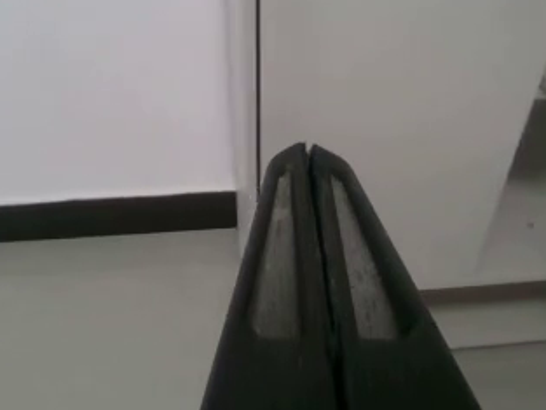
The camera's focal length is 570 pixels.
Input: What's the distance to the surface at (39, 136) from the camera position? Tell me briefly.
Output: The depth of the surface at (39, 136) is 80.5 centimetres.
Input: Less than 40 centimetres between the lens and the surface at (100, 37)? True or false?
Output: False.
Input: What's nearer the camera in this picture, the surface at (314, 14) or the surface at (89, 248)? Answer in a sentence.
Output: Out of the surface at (314, 14) and the surface at (89, 248), closest to the camera is the surface at (314, 14).
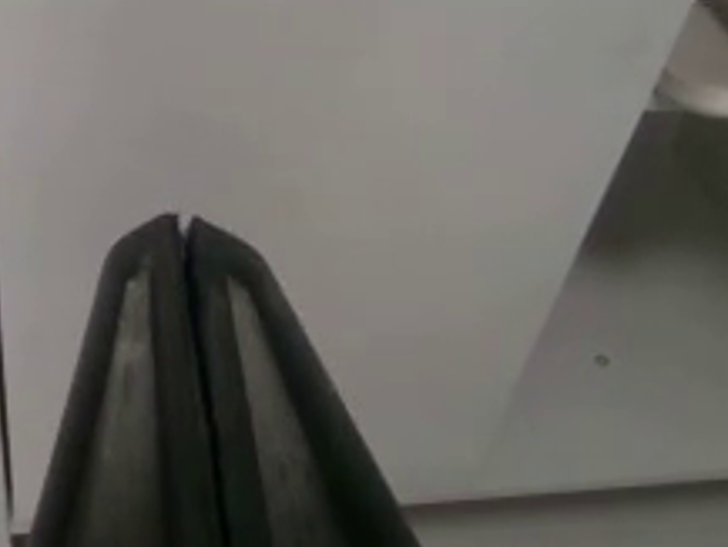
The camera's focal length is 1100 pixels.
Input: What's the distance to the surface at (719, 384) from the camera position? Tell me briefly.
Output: The depth of the surface at (719, 384) is 75.4 centimetres.
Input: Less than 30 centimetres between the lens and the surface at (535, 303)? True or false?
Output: False.
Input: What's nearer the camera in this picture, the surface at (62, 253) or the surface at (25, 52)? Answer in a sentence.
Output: Out of the surface at (62, 253) and the surface at (25, 52), closest to the camera is the surface at (25, 52).
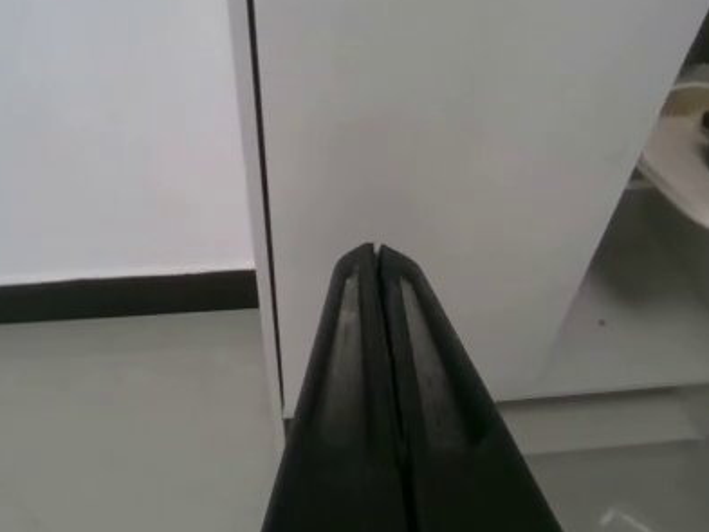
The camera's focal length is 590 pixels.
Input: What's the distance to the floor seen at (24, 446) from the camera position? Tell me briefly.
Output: The depth of the floor seen at (24, 446) is 69.3 centimetres.
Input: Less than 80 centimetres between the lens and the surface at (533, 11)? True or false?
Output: True.
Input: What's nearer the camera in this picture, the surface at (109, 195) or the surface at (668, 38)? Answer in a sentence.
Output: Out of the surface at (109, 195) and the surface at (668, 38), closest to the camera is the surface at (668, 38).
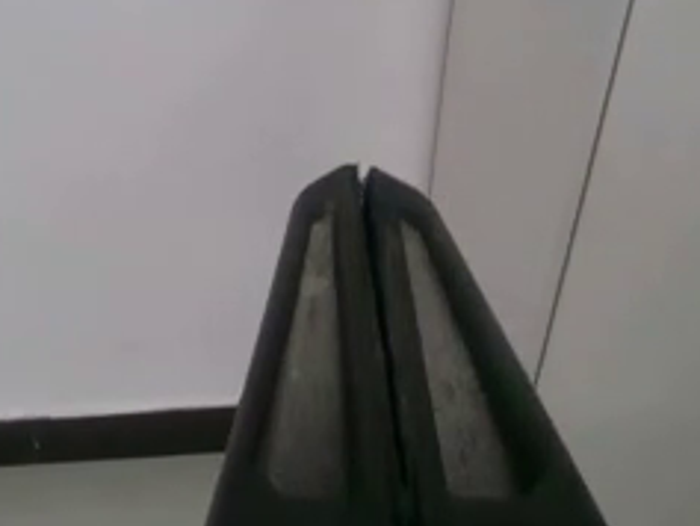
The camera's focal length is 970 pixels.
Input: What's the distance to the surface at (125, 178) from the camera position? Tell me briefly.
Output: The depth of the surface at (125, 178) is 86.8 centimetres.
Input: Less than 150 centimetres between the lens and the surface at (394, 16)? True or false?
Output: True.
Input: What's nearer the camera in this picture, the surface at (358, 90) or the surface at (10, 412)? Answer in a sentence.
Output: Out of the surface at (358, 90) and the surface at (10, 412), closest to the camera is the surface at (358, 90).
